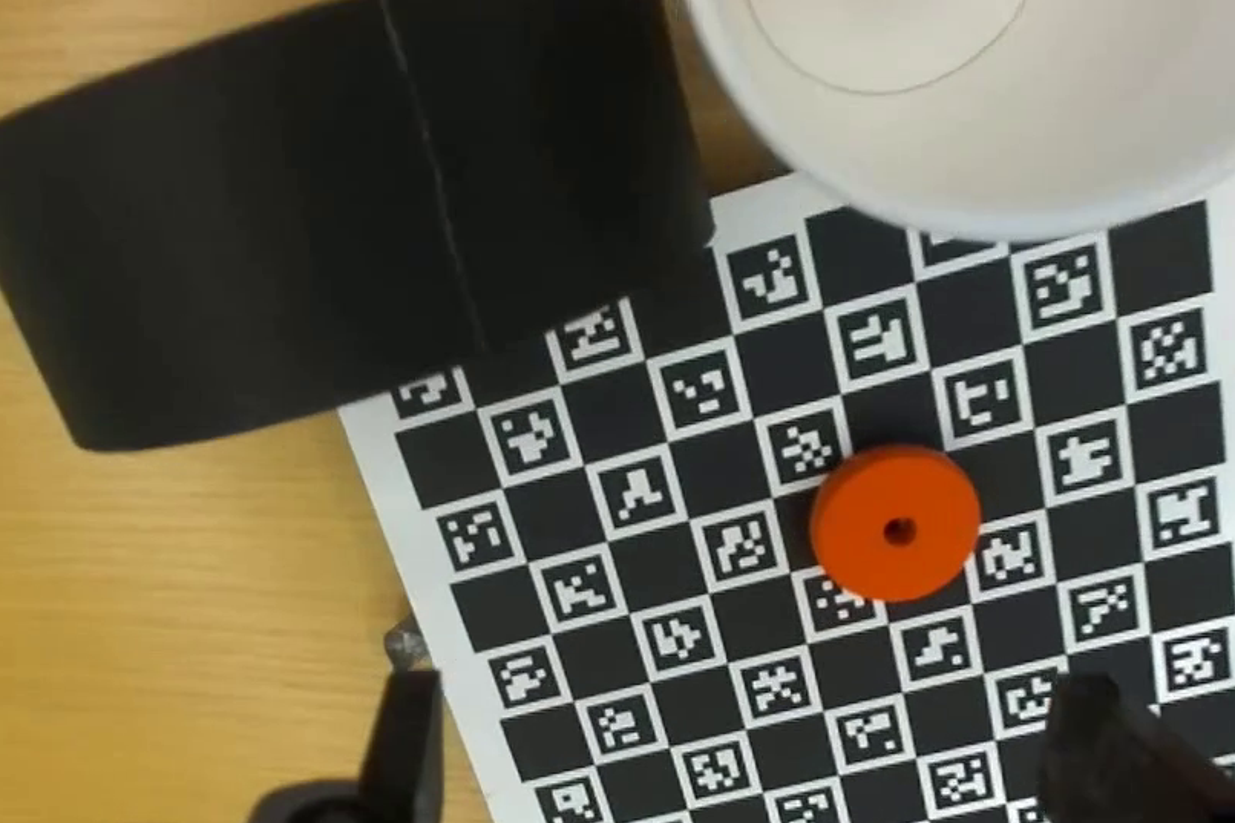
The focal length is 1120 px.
**Question:** What distance separates the checkered board from the camera?
**Answer:** The checkered board sits about 28.9 cm away.

**Question:** What distance separates the white cup from the camera?
**Answer:** The white cup sits about 18.3 cm away.

**Question:** What distance separates the black tape roll from the camera?
**Answer:** The black tape roll sits about 14.4 cm away.

**Question:** What distance separates the orange disc from the camera?
**Answer:** The orange disc sits about 26.4 cm away.

**Question:** From this photo, how wide is the orange disc?
**Answer:** 3.7 cm

